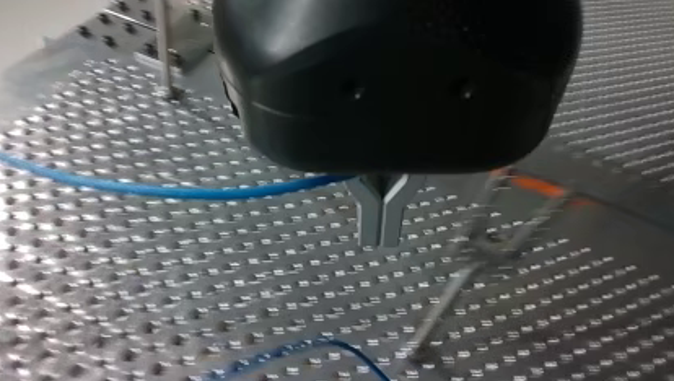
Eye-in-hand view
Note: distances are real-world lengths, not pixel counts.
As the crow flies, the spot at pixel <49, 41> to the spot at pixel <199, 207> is 26 centimetres.
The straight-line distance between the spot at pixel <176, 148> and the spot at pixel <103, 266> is 12 centimetres.
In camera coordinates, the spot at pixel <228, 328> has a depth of 31 centimetres.
